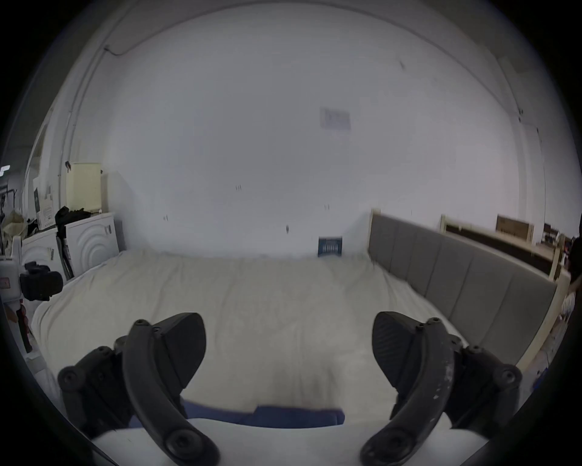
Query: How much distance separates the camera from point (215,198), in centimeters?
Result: 110.8 cm
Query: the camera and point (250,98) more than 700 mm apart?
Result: yes
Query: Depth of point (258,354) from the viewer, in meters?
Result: 0.389 m
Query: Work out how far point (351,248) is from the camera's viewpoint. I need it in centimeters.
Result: 122.6 cm
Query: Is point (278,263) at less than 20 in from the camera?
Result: no
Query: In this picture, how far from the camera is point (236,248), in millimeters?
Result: 1193 mm
